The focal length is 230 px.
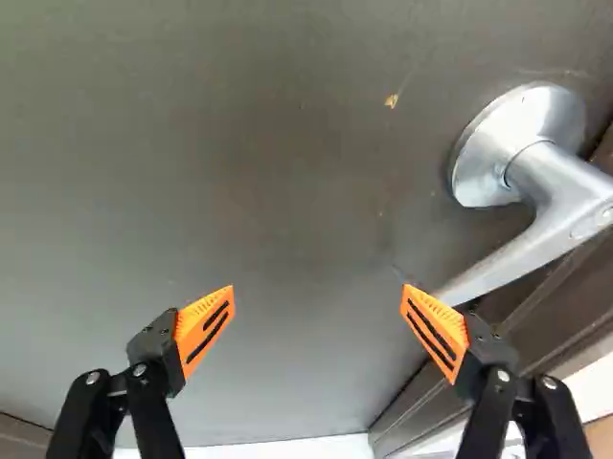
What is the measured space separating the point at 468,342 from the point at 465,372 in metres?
0.014

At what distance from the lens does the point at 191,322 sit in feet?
0.435

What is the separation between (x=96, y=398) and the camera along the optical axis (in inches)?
3.63

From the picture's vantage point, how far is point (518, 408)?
10.0 centimetres

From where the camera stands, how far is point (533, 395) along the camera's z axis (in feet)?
0.317

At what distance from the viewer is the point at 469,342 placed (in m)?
0.117

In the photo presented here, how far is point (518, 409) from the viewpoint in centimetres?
10.0

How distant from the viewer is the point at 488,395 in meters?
0.093

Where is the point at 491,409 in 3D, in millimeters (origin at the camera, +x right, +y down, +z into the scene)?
(69, 67, 88)

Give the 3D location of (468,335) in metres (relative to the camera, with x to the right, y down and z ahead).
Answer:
(0.084, 0.052, 0.124)

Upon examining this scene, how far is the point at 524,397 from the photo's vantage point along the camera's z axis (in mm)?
98

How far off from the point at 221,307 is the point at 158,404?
0.079 meters

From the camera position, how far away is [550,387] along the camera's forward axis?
0.309 feet

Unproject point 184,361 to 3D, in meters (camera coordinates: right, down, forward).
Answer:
(-0.072, 0.067, 0.124)
